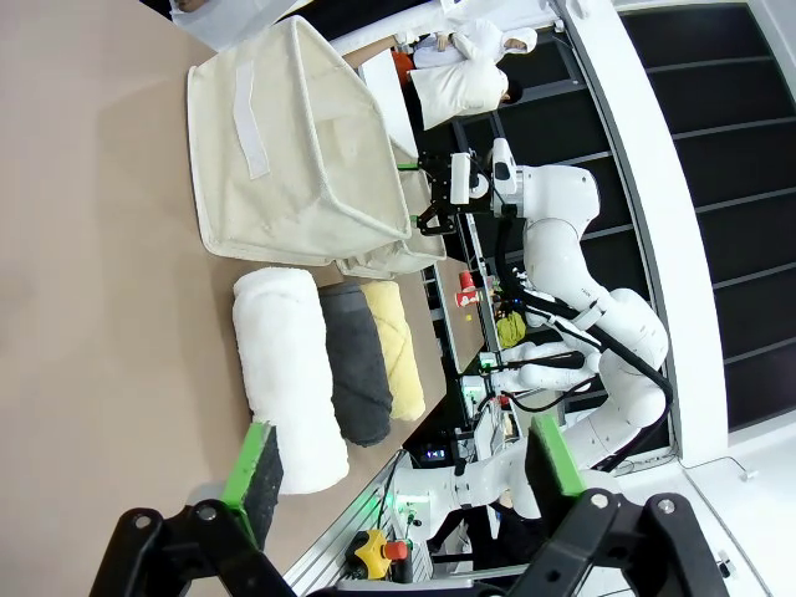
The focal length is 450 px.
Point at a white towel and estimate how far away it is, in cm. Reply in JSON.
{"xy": [277, 316], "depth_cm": 38.8}
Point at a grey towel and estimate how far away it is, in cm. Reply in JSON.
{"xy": [361, 398], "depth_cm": 53.7}
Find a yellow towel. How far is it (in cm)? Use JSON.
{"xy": [382, 295], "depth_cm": 70.3}
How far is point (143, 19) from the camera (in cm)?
33.7
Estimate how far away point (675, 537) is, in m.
0.079
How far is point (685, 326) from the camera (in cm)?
342.8
